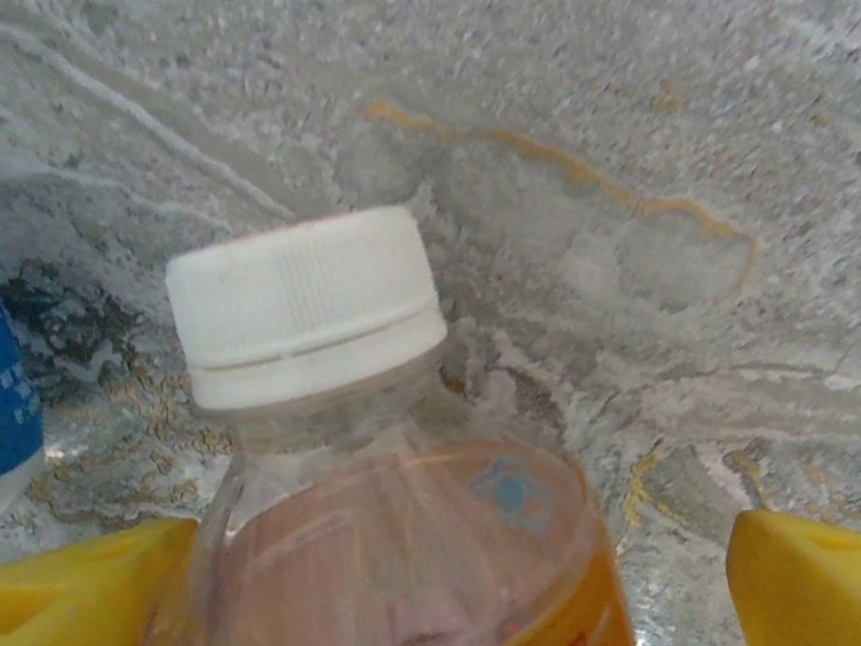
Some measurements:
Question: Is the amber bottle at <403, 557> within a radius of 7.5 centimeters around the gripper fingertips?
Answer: yes

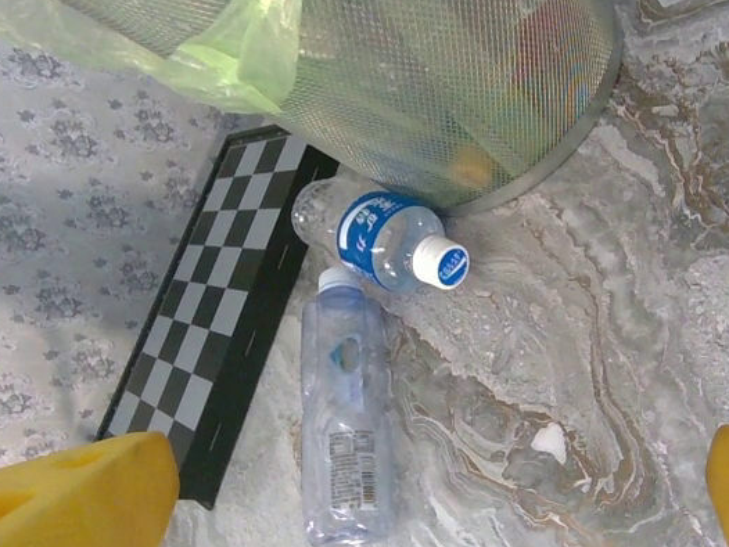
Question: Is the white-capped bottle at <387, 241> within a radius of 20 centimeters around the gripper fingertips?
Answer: no

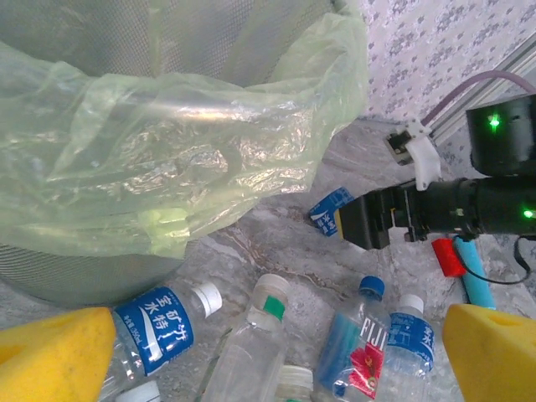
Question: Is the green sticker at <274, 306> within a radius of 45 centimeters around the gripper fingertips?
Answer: yes

